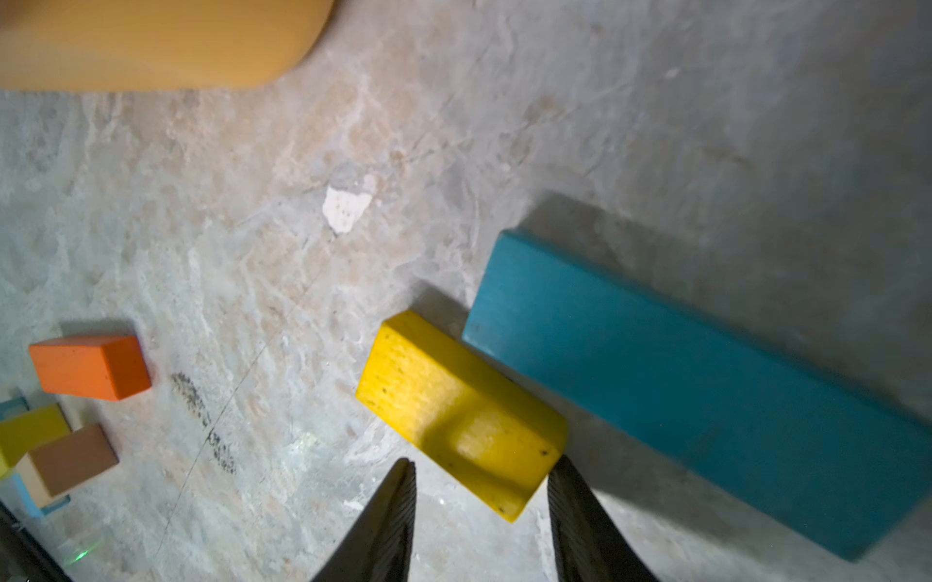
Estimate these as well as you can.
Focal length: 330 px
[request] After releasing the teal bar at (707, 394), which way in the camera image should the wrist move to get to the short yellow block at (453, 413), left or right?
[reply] Left.
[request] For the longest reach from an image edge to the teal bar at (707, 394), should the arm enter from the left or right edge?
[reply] Left.
